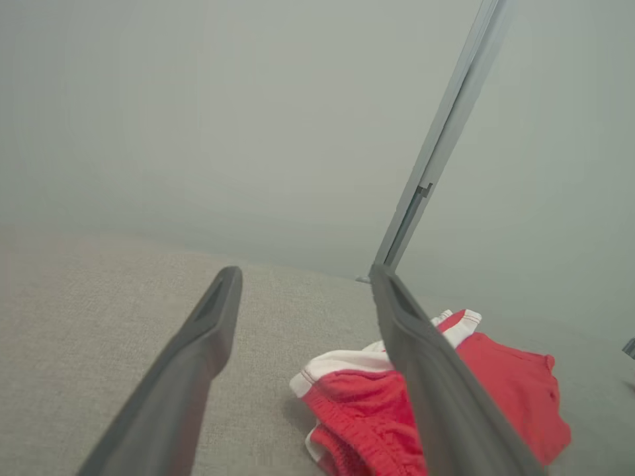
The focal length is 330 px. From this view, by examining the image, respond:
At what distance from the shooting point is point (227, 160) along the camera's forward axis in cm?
64.6

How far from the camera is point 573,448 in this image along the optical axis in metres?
0.29

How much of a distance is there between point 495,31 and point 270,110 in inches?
18.60

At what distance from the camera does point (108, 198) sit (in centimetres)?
63.5

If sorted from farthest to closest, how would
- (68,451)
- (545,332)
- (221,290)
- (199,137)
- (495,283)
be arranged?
(495,283) → (199,137) → (545,332) → (68,451) → (221,290)

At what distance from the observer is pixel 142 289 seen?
320 millimetres

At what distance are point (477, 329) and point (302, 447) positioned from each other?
0.33 m

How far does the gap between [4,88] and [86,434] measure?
2.125 ft

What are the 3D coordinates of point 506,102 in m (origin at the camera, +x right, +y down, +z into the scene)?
(0.405, -0.292, 0.698)

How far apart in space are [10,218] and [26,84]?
0.854ft

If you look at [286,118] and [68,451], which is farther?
[286,118]

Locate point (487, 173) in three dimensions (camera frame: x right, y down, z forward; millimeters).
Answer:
(393, -149, 761)

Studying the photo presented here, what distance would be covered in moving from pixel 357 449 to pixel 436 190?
0.67 metres

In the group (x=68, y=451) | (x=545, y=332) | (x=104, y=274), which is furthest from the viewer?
(x=545, y=332)

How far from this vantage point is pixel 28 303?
263 mm

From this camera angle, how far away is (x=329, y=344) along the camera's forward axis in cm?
32.2

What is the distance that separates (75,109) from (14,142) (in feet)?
0.43

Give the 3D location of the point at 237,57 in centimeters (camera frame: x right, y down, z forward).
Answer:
(-14.4, -32.4, 57.4)

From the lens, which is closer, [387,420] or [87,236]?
[387,420]

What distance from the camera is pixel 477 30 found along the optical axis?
0.63 metres

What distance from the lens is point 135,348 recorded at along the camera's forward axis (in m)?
0.25

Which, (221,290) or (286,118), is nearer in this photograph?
(221,290)

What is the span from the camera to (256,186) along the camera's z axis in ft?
2.23
